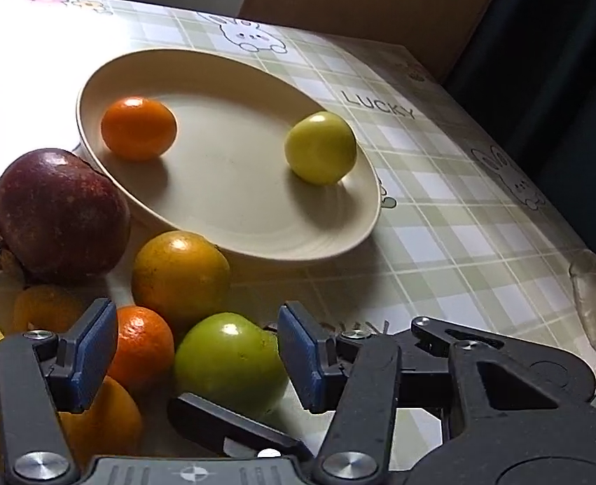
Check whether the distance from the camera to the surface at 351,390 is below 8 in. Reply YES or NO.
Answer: YES
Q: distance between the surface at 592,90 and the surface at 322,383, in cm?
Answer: It's about 57.4 cm.
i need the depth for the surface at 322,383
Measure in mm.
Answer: Estimated at 108 mm.
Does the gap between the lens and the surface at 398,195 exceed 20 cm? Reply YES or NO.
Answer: YES
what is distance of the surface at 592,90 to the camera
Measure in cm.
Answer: Somewhere near 52.4 cm.
